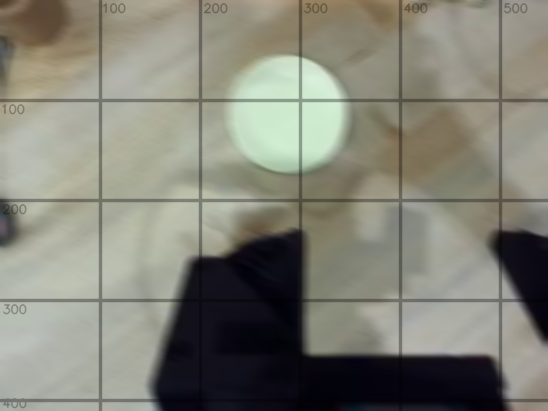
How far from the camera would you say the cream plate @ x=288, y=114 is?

Approximately 41.1 cm.

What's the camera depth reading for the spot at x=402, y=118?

Approximately 41.7 cm.

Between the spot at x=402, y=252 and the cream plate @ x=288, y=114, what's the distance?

Approximately 18.0 cm.

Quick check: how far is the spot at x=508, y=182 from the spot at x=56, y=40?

Approximately 47.0 cm.

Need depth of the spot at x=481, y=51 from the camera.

Approximately 42.1 cm.

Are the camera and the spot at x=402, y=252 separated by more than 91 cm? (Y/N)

N.

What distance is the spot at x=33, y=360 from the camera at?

Approximately 40.5 cm.

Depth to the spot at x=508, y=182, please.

Approximately 41.7 cm.

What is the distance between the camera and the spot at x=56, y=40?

Approximately 41.4 cm.

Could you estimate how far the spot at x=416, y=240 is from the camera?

Approximately 41.4 cm.

